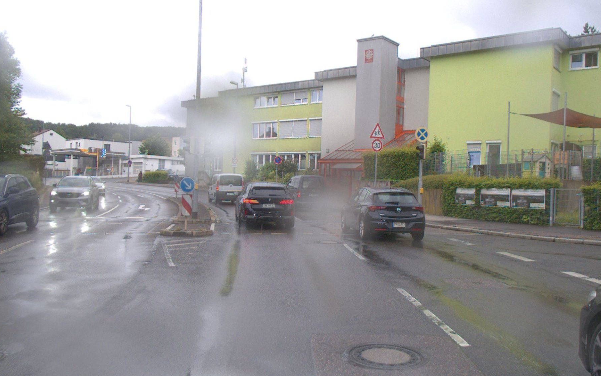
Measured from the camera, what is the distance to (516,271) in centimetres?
997

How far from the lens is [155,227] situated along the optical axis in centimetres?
1748

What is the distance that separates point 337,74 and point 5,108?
30336 mm

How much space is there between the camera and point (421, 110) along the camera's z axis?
43.9m

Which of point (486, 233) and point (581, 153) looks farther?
point (581, 153)

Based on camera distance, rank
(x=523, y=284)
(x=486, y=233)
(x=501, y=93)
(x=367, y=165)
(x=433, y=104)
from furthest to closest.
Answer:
(x=433, y=104) > (x=501, y=93) > (x=367, y=165) > (x=486, y=233) > (x=523, y=284)

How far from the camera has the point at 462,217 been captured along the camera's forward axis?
76.4 ft

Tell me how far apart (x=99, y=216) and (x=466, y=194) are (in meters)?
15.4

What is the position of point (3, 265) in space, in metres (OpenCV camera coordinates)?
(-5.25, 1.30, 9.63)

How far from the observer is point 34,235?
47.4ft

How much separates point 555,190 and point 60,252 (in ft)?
54.5

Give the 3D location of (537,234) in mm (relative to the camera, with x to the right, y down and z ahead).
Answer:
(7173, 1338, 16221)

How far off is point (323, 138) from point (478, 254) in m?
38.4

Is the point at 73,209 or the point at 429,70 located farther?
the point at 429,70

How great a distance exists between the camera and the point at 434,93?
40310 mm

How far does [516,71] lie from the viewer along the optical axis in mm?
36557

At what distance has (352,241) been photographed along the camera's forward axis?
1438cm

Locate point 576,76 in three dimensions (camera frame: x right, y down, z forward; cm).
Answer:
(1887, -727, 3667)

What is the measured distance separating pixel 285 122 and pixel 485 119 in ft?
78.2

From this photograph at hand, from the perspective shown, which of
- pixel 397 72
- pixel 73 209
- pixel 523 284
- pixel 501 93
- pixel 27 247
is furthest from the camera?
pixel 397 72

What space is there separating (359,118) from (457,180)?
19.6 m

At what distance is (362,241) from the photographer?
14.6 m

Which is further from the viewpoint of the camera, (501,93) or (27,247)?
(501,93)
